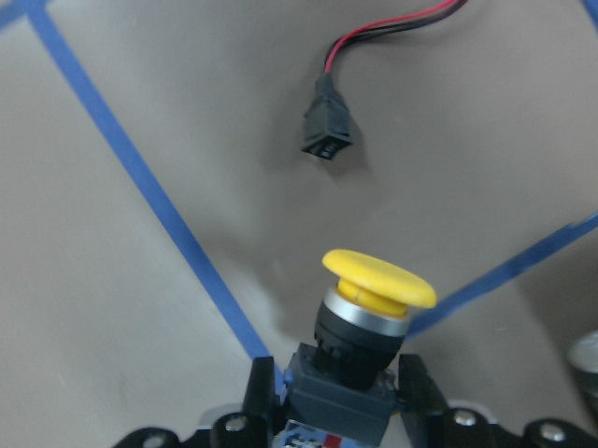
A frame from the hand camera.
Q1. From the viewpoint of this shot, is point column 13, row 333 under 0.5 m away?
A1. yes

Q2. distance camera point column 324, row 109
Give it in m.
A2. About 0.202 m.

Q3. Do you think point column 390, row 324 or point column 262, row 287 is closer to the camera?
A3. Point column 390, row 324 is closer.

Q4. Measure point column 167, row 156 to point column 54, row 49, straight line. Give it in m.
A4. Roughly 0.074 m.

